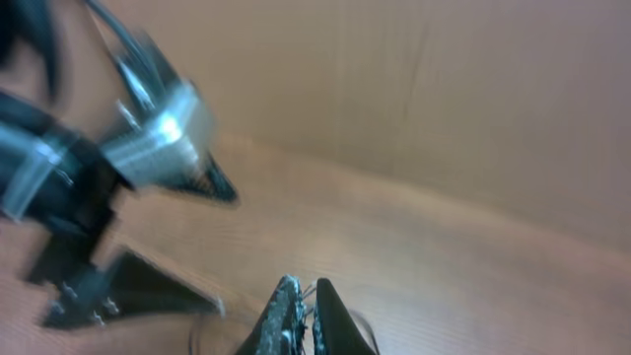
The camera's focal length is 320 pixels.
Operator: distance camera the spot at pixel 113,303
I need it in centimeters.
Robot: 16.3 centimeters
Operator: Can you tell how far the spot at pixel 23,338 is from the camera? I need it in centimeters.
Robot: 57.1 centimeters
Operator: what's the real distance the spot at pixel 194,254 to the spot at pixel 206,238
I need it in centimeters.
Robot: 4.2 centimeters
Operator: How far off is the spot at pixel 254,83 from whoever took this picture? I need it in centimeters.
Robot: 73.5 centimeters
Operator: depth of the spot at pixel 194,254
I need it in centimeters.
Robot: 65.7 centimeters
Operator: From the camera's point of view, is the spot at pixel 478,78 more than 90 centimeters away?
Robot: No
